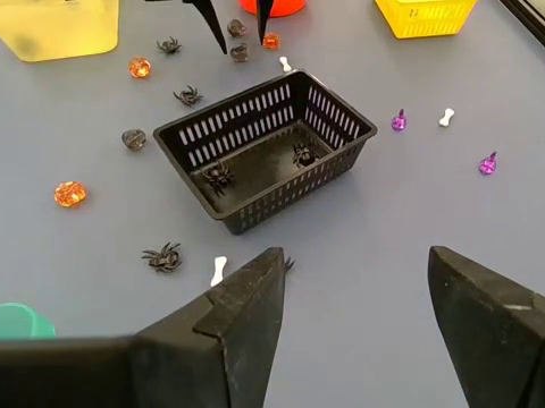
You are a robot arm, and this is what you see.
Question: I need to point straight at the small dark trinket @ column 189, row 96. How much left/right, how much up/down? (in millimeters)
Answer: 159 left / 22 up

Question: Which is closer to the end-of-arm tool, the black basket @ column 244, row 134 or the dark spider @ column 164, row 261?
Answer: dark spider

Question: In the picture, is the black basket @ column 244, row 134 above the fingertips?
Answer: yes

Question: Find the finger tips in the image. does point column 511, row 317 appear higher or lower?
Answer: lower

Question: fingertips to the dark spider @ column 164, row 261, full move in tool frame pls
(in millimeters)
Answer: 135 left / 88 down / 158 forward

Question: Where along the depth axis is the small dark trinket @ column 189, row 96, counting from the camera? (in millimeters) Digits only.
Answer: 407

